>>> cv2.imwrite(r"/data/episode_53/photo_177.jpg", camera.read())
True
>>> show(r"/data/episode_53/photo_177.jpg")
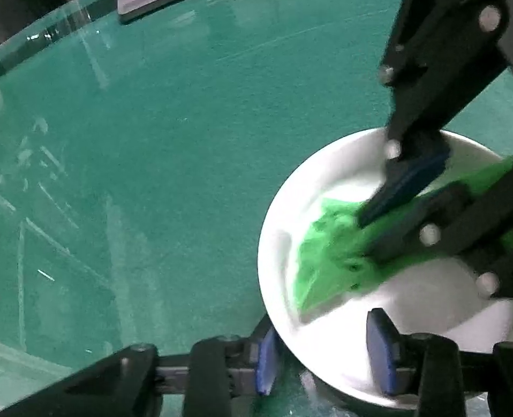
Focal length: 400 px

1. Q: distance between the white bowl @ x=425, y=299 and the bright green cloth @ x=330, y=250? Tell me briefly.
Around 4.5 cm.
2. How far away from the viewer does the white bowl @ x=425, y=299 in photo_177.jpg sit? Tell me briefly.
15.0 cm from the camera.
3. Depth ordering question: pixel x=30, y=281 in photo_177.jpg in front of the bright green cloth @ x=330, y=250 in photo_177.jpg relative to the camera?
No
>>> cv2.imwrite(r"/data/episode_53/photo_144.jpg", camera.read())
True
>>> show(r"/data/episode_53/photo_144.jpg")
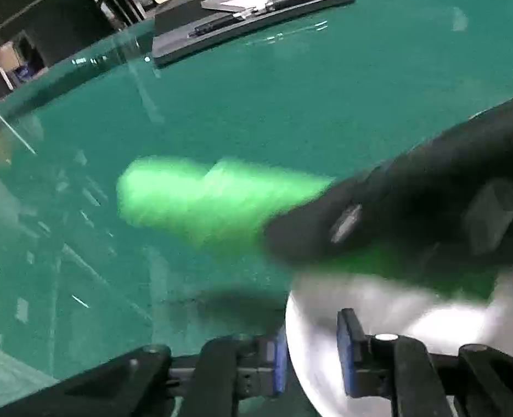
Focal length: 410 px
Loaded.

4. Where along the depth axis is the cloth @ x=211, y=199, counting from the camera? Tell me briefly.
Close to 13.7 cm.
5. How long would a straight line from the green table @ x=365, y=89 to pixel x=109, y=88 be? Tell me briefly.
I get 27.3 cm.
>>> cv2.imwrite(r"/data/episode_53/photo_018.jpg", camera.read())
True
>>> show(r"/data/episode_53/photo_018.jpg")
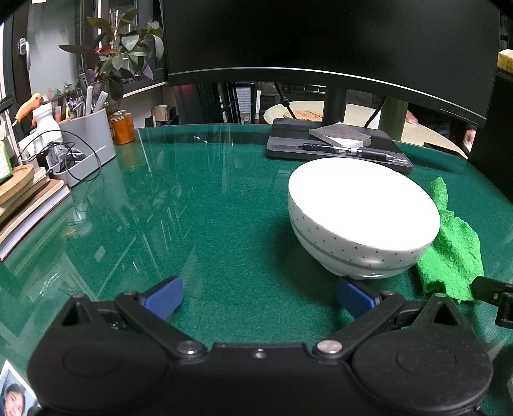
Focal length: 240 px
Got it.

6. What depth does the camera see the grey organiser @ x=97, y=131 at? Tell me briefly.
Roughly 29.4 cm from the viewpoint.
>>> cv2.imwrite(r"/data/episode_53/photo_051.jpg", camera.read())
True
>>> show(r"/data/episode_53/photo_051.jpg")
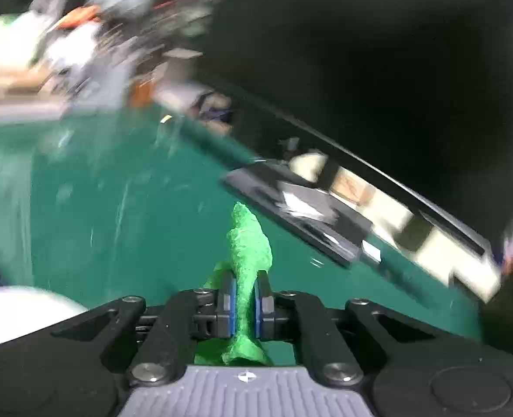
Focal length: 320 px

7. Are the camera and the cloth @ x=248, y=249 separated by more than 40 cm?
No
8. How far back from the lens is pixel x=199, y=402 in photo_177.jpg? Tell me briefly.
I'd estimate 7.3 cm.
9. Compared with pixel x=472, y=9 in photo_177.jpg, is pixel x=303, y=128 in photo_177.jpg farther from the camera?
Yes
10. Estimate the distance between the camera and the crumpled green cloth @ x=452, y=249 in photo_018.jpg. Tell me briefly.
It's 15.3 cm away.
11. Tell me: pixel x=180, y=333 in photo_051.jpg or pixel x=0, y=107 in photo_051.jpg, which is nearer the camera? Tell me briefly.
That would be pixel x=180, y=333 in photo_051.jpg.
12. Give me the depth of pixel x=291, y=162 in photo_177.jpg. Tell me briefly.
It's about 22.7 cm away.
